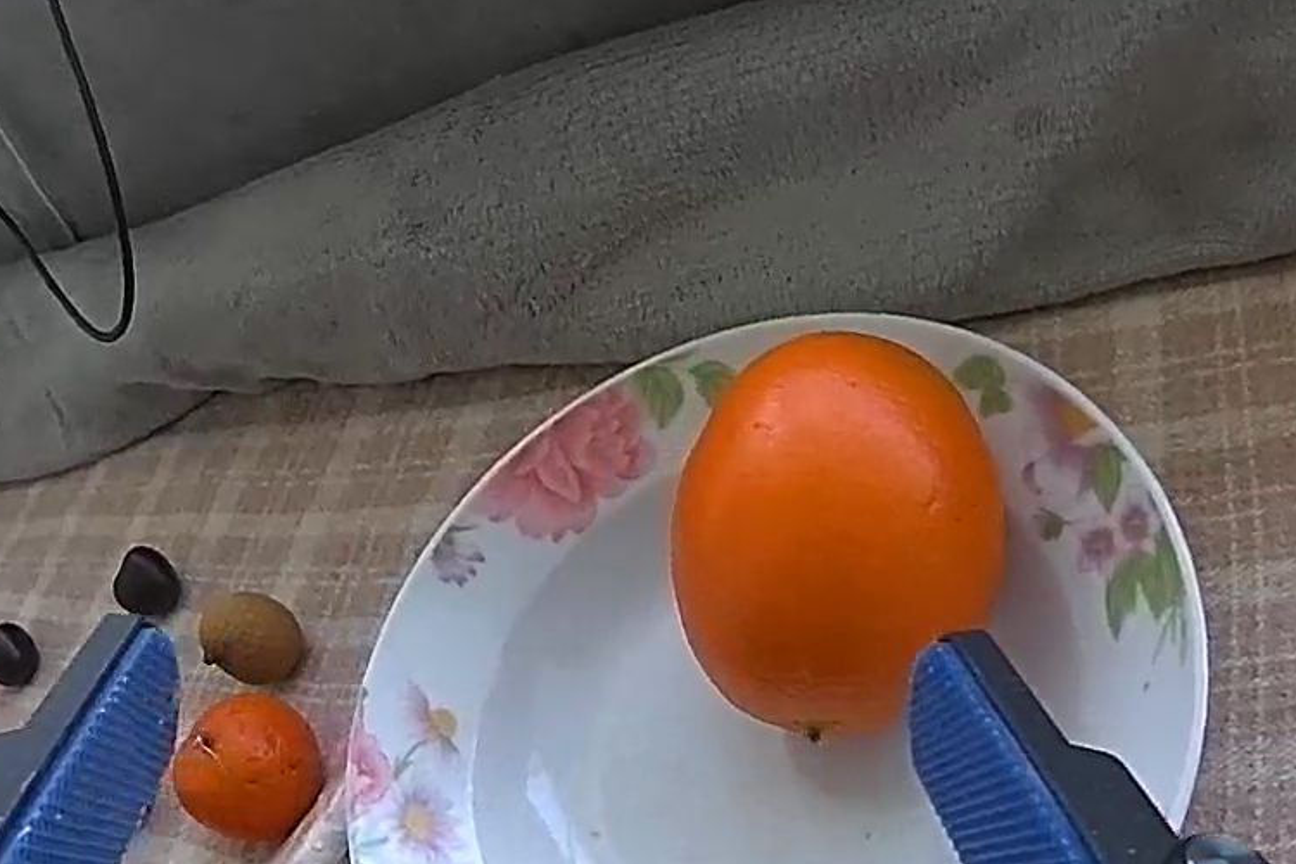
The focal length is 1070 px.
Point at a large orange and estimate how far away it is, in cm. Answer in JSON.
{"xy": [840, 536], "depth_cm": 17.0}
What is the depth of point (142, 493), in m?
0.401
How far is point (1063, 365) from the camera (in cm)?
23.5
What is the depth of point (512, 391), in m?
0.332
